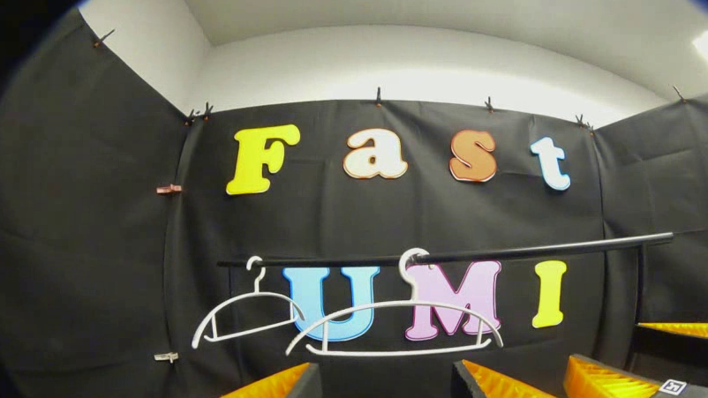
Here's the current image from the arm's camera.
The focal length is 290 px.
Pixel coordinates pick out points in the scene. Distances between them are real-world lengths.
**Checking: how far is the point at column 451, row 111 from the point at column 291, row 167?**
about 69.4cm

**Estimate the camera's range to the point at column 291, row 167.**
about 104.3cm

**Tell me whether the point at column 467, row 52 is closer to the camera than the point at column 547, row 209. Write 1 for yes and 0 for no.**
0

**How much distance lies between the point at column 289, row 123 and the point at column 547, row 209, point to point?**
about 108.4cm

